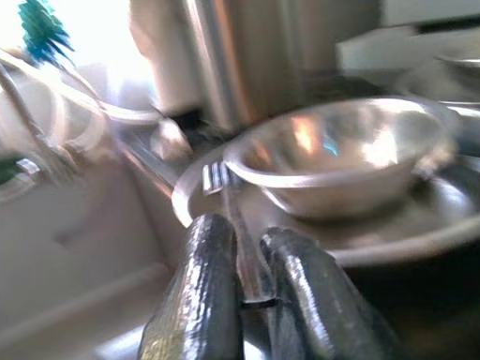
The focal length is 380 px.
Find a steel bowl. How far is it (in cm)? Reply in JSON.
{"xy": [343, 155], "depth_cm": 24.4}
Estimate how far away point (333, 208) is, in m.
0.20
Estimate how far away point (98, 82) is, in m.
0.53
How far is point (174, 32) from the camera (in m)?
0.45
